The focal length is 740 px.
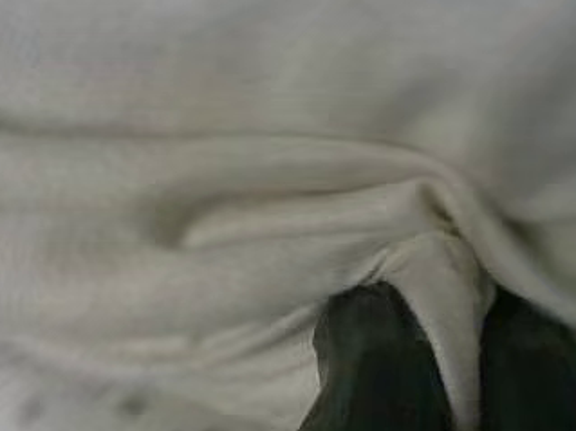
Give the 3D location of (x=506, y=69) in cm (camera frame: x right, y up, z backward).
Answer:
(2.0, 1.3, -6.5)

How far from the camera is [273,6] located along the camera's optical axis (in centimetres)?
7.0

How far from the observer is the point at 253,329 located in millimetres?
90

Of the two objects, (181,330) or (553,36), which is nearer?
(553,36)

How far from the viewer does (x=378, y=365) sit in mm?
67

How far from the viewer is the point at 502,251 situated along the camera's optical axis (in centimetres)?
7.4

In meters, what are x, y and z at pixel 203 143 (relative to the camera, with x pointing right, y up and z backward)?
(-0.009, 0.008, -0.083)

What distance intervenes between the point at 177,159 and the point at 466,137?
3.2cm

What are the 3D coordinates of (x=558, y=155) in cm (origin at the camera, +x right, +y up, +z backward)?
(2.6, 0.6, -6.8)

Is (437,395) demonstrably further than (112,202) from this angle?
No

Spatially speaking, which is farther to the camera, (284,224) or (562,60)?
(284,224)

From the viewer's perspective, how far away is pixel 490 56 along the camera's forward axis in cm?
6.5

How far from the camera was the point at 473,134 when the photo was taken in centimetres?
7.1

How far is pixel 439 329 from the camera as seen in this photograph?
0.069 metres

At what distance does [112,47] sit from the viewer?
0.077 meters

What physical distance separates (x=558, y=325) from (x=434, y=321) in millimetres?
12

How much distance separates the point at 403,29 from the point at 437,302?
0.026 m

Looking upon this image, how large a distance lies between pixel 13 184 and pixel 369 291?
0.044m

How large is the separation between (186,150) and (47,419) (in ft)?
0.202

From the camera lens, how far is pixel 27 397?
0.125 metres
